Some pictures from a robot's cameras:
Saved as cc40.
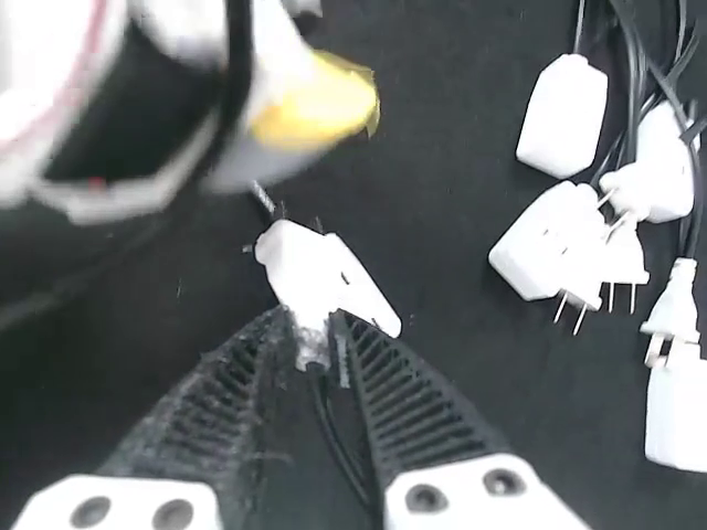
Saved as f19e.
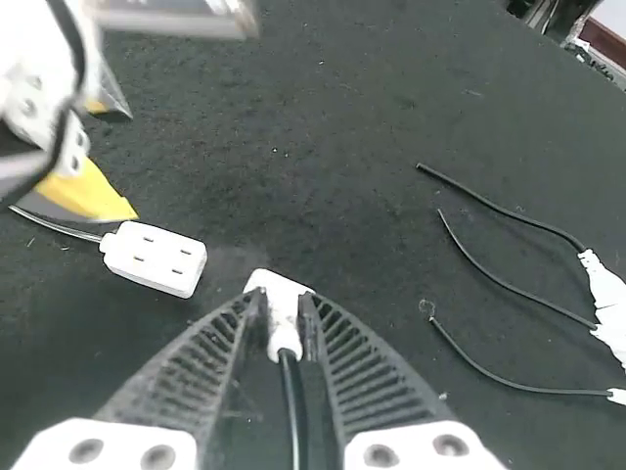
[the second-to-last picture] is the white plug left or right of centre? right
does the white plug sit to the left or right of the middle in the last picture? left
